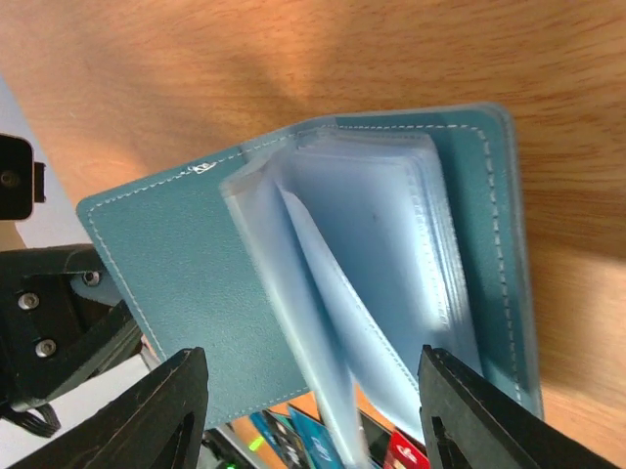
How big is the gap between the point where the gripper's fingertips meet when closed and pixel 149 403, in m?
0.041

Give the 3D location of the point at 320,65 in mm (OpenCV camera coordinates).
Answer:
(3, -50, 115)

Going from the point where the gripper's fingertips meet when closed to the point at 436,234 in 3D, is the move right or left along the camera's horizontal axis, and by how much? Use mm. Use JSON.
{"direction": "right", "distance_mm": 25}

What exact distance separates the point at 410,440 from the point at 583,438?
0.083 metres

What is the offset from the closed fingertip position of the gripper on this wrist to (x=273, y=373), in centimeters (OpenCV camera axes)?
(-1.4, 1.8, 4.3)

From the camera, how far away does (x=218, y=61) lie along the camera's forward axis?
0.147 m

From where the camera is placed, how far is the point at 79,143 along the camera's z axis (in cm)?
33.7

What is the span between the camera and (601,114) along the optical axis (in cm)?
7.3

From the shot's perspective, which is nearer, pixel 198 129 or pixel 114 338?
pixel 114 338

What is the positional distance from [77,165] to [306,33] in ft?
1.152

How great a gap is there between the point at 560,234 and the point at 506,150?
2.9 centimetres

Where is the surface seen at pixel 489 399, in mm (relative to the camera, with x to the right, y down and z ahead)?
(31, 29, 66)

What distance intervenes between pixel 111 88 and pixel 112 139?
5.0cm

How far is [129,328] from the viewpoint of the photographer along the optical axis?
0.160 m

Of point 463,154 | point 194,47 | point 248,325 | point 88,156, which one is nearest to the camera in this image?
point 463,154

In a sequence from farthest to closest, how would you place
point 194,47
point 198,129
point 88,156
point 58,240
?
point 58,240 → point 88,156 → point 198,129 → point 194,47

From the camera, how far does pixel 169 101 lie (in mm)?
188

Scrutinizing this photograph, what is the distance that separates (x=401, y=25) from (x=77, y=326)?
17.7 centimetres

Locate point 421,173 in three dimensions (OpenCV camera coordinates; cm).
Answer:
(2.1, -1.1, 7.4)

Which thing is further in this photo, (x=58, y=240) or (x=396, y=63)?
(x=58, y=240)

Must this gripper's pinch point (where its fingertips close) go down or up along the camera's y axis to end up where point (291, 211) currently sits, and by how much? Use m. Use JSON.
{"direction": "up", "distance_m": 0.039}

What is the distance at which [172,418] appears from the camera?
77 millimetres

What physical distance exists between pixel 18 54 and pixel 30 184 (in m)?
0.227

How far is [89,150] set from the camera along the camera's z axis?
327 mm

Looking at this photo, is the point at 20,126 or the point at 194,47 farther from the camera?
the point at 20,126

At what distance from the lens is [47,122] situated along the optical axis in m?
0.384

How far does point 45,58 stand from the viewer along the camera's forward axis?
0.290m
